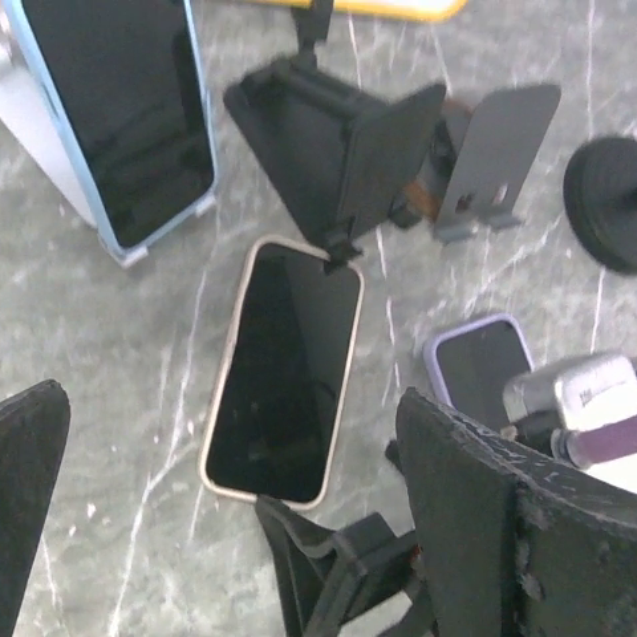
Relative to the blue-edged phone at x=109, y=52, does the gripper go toward or away from it when sliding slightly right in the camera's view? away from
If the image centre were the origin and the x-axis pointed left, would the blue-edged phone's x value be negative or positive? positive
To approach the small white stand at x=8, y=86, should a gripper at the image's centre head right or left in the picture? left
